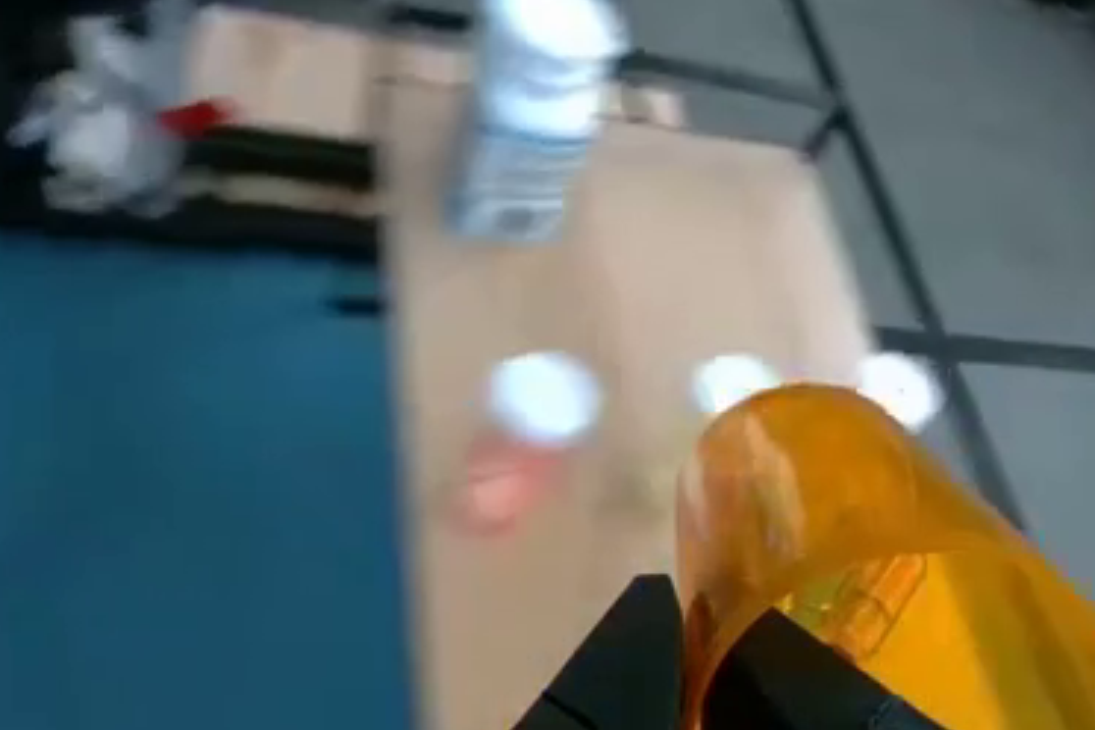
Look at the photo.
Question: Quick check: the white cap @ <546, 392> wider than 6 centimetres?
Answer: No

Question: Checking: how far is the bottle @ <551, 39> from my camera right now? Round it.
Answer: Approx. 29 centimetres

